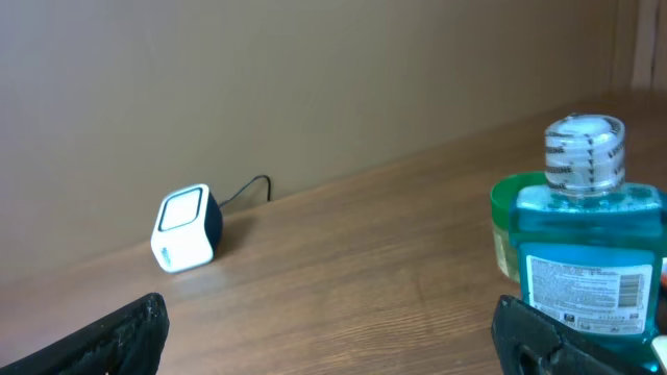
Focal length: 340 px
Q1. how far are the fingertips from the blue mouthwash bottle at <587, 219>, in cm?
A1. 16.0cm

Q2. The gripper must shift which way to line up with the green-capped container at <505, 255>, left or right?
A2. right

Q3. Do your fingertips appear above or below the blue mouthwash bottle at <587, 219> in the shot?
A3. below

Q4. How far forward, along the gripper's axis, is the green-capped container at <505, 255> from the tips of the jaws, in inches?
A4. 6.9in

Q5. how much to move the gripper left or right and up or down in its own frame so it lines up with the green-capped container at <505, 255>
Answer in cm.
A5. 15.5cm right; 10.8cm down

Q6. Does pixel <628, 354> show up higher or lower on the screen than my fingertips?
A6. lower

